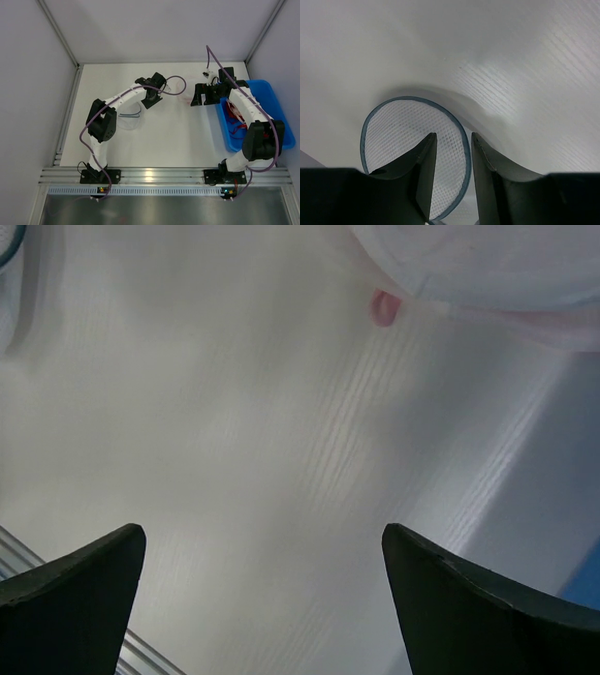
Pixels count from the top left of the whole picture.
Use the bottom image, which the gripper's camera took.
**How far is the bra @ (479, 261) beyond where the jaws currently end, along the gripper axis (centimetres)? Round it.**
9

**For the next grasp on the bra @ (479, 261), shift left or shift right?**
right

